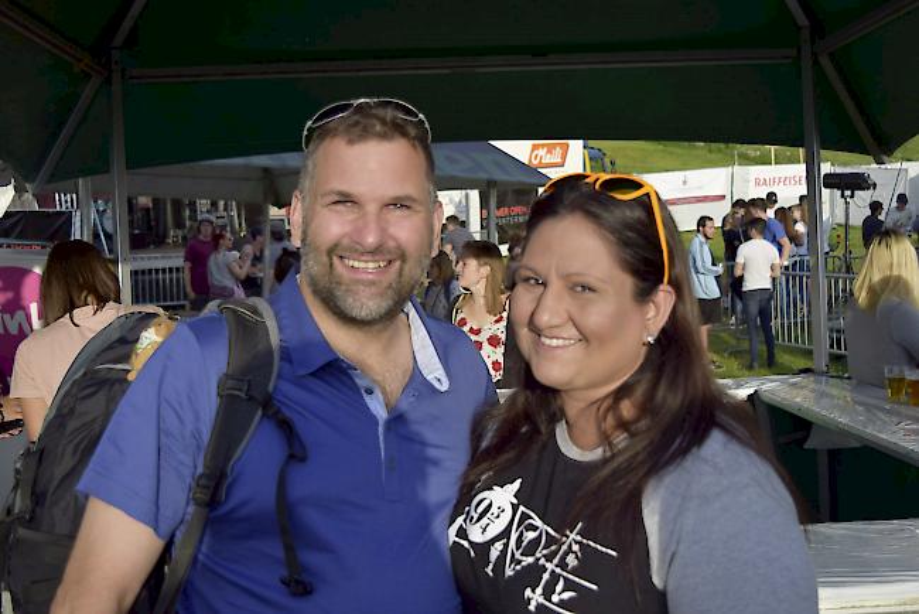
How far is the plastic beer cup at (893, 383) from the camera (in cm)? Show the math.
Edges: (894, 365), (894, 402)
Real size ≈ 14.7 cm
Size in the image = 402 - 365 = 37 px
Focal length ≈ 1030 px
Distance = focal length × real size / size in the image = 1030 × 14.7 / 37 = 409.2 cm
